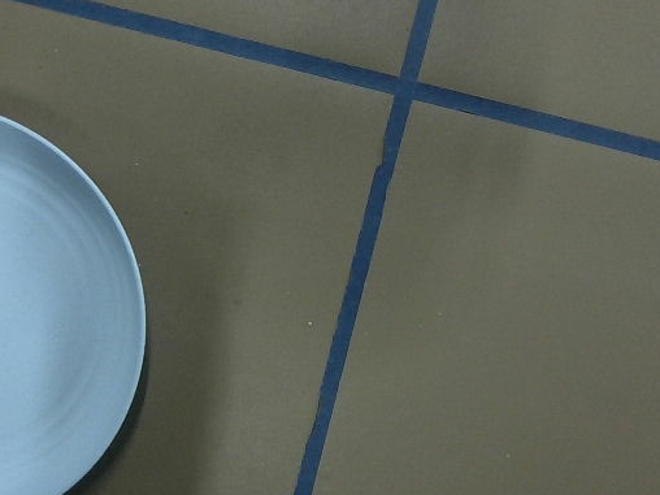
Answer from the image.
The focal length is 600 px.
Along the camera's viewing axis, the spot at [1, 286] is 32 cm out.
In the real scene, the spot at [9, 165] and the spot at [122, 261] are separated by 8 cm, point to point.
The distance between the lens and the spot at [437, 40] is 33 cm.
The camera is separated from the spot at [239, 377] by 34 cm.
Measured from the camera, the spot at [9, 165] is 31 cm away.
